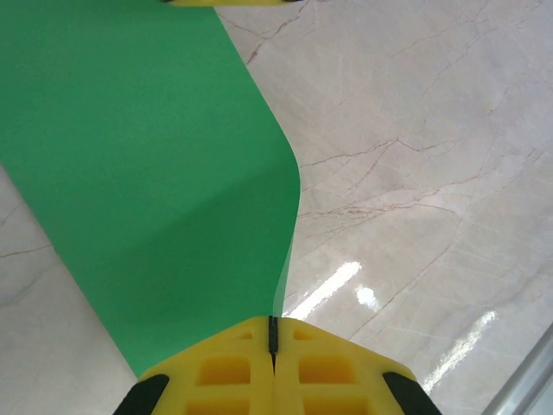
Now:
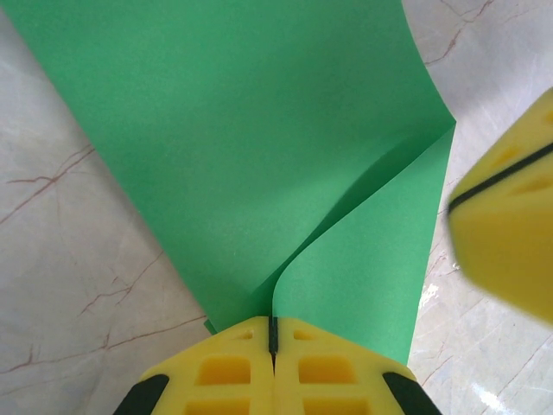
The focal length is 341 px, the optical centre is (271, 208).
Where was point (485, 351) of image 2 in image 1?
[334, 292]
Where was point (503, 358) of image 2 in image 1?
[357, 299]
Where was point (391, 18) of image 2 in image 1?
[194, 42]
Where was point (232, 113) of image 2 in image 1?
[71, 111]
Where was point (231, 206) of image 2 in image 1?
[74, 170]
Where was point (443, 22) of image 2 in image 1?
[243, 40]
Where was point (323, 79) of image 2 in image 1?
[140, 86]
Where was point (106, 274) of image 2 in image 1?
out of view
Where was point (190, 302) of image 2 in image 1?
[47, 234]
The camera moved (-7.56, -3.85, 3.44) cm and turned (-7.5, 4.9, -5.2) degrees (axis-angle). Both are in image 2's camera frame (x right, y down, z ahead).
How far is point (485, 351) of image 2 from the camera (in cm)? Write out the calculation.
Same point in image 1: (334, 292)
Lens distortion: small
With the camera's turn undone = (334, 292) rotated by (7.5, -4.9, 5.2) degrees = (298, 249)
Disparity in x = 298 − 485 = -187 px
Pixels from centre = 298 − 271 = 27 px
Depth = (focal length × move right − pixels from centre × move ahead) ÷ disparity = (341 × (-7.56) − 27 × 3.44) ÷ (-187) = (-2577.96 − 92.88) ÷ (-187) = -2670.84 ÷ (-187) = 14.3 cm
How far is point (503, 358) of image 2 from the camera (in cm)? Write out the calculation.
Same point in image 1: (357, 299)
Lens distortion: small
With the camera's turn undone = (357, 299) rotated by (7.5, -4.9, 5.2) degrees = (319, 257)
Disparity in x = 319 − 503 = -184 px
Pixels from centre = 319 − 271 = 48 px
Depth = (focal length × move right − pixels from centre × move ahead) ÷ disparity = (341 × (-7.56) − 48 × 3.44) ÷ (-184) = (-2577.96 − 165.12) ÷ (-184) = -2743.08 ÷ (-184) = 14.9 cm
